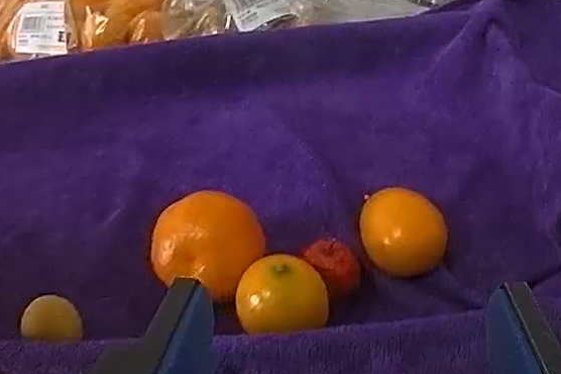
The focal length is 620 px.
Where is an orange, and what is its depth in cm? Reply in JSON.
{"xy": [206, 239], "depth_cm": 21.5}
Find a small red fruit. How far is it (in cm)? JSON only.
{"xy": [329, 257], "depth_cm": 22.6}
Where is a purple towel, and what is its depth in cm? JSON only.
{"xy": [48, 165], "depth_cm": 30.7}
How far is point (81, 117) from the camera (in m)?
0.33
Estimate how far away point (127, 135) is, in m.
0.32
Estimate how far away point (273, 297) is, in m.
0.20
